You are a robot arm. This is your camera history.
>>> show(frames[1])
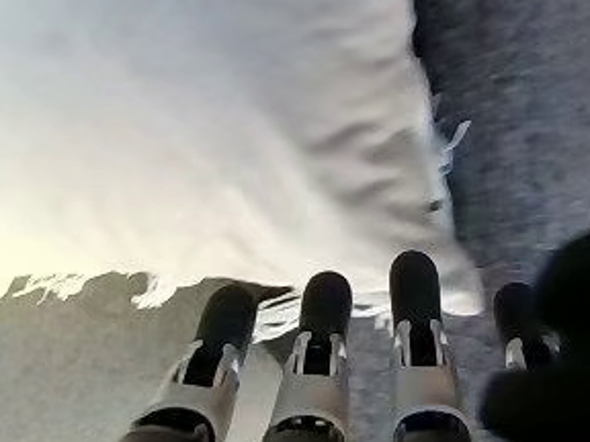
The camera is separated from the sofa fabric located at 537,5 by 31 cm.
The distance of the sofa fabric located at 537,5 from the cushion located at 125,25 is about 21 cm.
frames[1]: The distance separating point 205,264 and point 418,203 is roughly 12 cm.
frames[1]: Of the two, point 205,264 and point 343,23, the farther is point 205,264.
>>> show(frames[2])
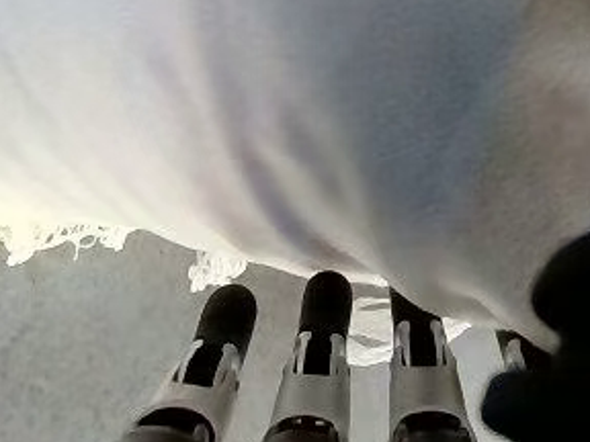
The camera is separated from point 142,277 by 39 cm.
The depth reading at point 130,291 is 39 cm.
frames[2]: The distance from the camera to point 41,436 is 39 cm.
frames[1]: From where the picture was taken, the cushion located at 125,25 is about 28 cm away.
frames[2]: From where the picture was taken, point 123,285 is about 39 cm away.
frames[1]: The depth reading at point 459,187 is 31 cm.
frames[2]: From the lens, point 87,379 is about 39 cm away.
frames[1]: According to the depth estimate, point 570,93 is 31 cm from the camera.
